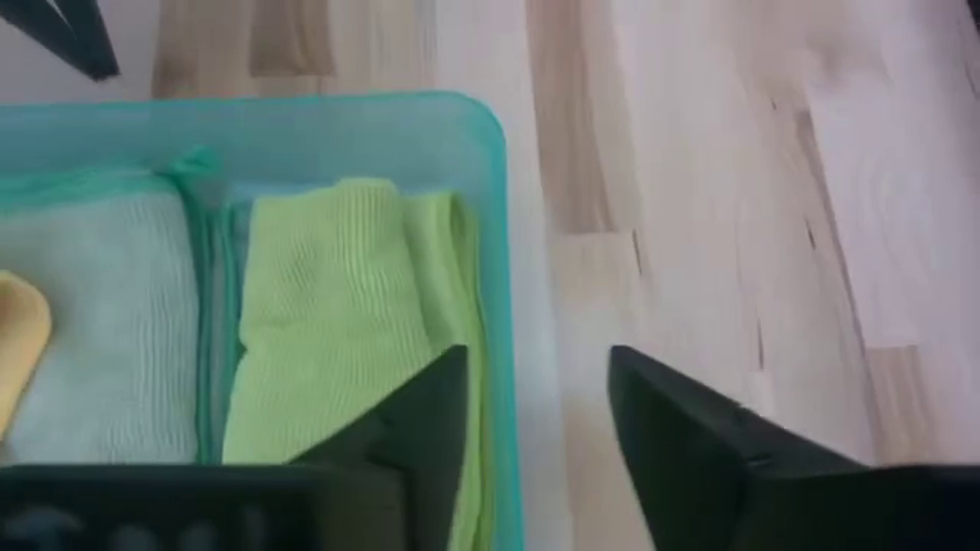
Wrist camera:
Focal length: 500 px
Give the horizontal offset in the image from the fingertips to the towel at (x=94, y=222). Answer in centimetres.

17.1 centimetres left, roughly.

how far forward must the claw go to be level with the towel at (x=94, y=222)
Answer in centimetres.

Still 9.8 centimetres.

